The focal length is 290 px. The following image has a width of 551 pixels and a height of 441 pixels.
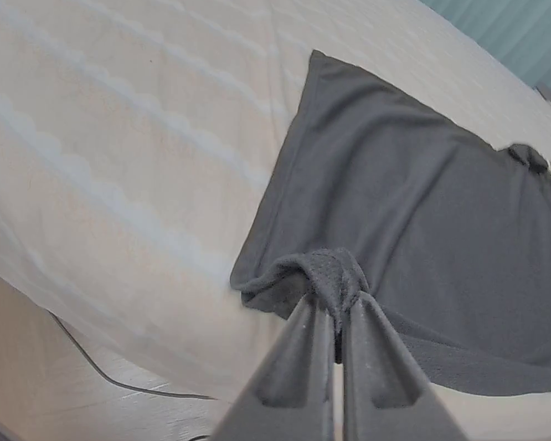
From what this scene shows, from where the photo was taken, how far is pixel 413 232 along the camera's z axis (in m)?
0.25

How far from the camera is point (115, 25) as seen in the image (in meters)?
0.24

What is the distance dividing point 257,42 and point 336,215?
0.757ft

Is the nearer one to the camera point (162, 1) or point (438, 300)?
point (438, 300)

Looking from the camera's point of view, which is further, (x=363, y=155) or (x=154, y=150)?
(x=363, y=155)

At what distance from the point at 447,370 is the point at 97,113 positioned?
33.2 cm

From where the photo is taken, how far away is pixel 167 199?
190 mm

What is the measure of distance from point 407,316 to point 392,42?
0.53 meters

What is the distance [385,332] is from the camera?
0.237 feet

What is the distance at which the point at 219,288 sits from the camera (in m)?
0.18

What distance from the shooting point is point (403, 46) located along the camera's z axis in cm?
49.2

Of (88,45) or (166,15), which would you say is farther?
(166,15)

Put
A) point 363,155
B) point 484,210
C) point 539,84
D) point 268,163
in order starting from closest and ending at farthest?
point 268,163 → point 363,155 → point 484,210 → point 539,84

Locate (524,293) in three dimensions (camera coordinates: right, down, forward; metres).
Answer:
(0.273, 0.101, 0.257)

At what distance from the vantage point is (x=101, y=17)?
9.23 inches

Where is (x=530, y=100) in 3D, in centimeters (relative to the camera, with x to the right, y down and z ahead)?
(105.9, -45.4, 83.6)

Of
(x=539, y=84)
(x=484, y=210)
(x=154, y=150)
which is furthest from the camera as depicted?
(x=539, y=84)

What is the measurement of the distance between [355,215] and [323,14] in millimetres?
404

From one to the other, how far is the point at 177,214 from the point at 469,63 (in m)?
0.95

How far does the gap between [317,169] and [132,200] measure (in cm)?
14.2

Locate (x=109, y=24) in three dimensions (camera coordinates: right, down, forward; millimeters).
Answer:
(-179, -183, 235)

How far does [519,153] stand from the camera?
0.41 m

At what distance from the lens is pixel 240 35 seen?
0.30 m
